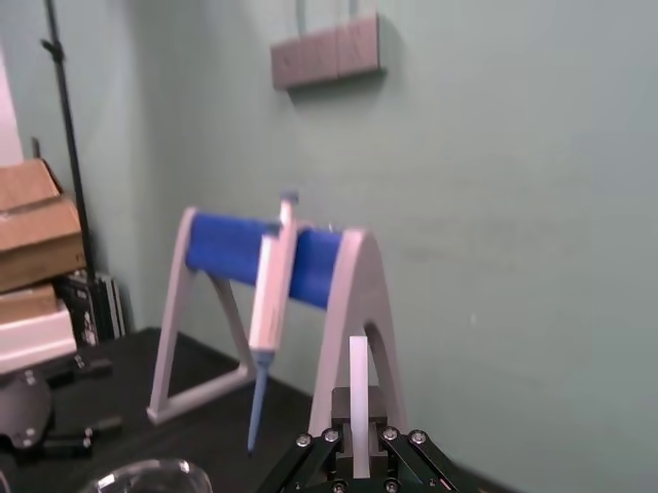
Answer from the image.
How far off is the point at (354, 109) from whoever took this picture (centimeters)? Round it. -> 77
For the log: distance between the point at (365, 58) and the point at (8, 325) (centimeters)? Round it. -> 154
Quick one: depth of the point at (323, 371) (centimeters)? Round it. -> 34
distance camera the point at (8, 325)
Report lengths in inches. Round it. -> 56
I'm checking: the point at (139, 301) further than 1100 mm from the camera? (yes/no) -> yes
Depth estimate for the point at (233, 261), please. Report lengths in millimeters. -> 454
